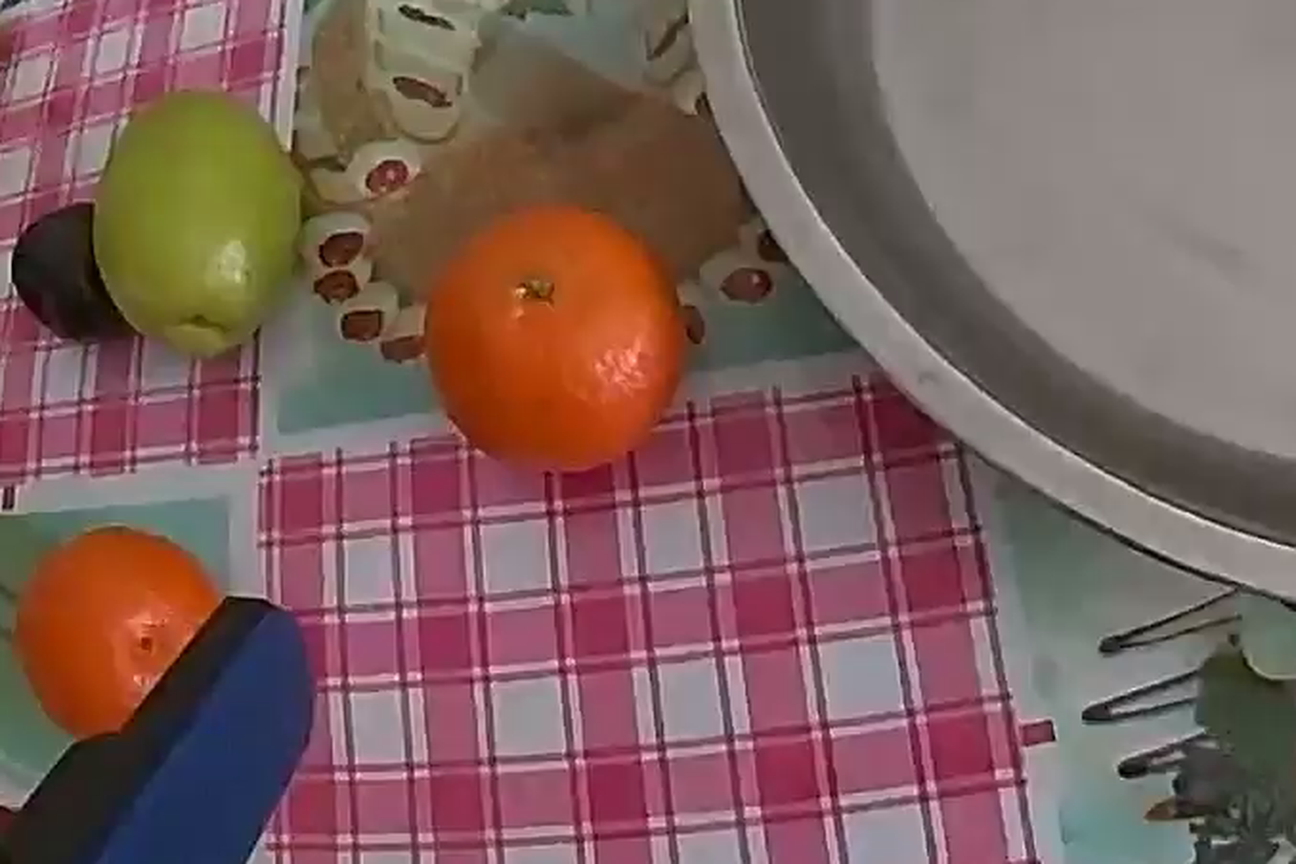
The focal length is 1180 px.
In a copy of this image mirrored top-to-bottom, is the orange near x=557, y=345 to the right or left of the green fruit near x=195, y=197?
right
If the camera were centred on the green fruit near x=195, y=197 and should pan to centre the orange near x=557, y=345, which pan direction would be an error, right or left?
left
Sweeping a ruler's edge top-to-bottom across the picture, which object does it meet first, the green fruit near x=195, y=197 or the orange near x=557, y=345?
the green fruit
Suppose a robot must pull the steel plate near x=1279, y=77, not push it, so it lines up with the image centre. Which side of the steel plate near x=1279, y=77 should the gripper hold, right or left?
left
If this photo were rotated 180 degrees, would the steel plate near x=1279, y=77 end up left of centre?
yes
